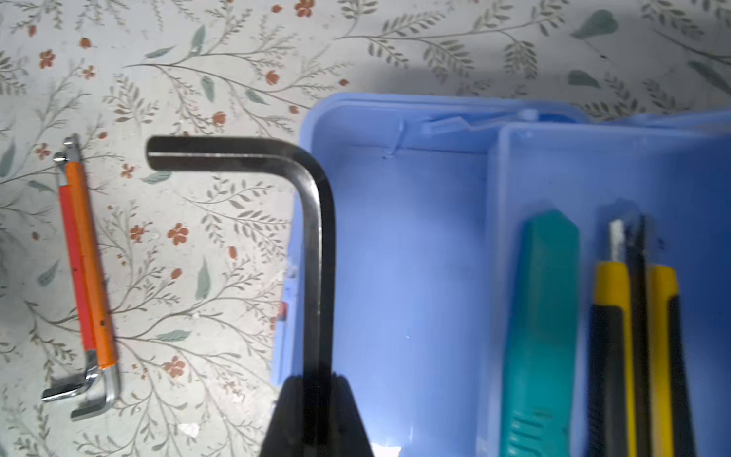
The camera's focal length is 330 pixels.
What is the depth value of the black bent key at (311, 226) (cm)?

8.0 cm

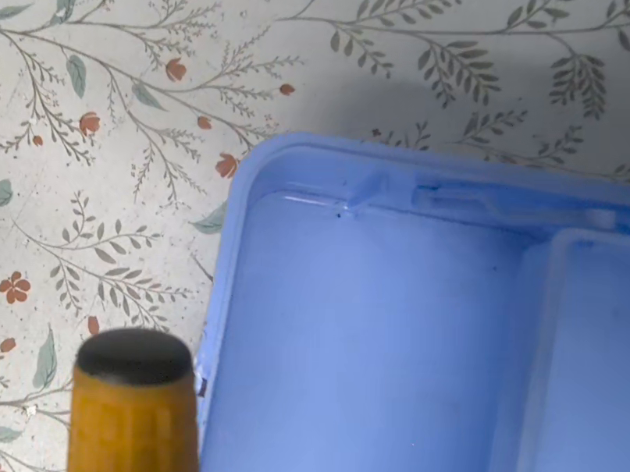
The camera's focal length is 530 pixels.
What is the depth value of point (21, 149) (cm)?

25.6 cm

